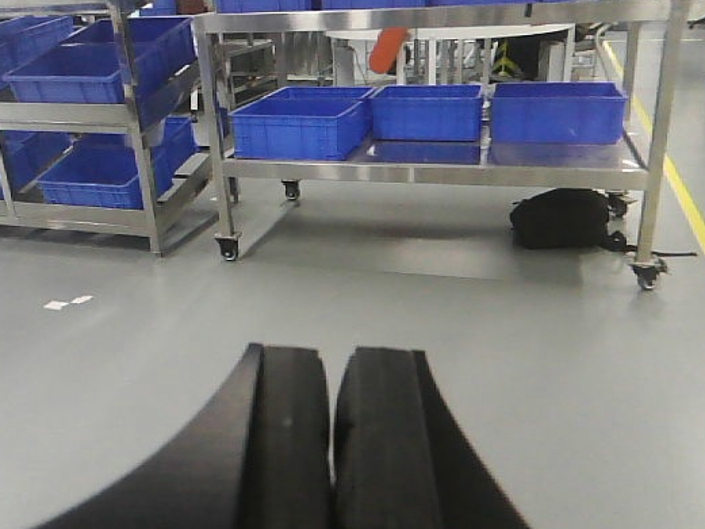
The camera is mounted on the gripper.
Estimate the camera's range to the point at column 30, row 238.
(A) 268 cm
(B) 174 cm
A
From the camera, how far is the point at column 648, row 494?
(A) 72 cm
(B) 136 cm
B
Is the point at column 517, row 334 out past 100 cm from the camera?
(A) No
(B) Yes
B
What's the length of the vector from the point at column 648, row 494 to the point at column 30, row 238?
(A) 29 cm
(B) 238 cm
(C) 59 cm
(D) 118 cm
B
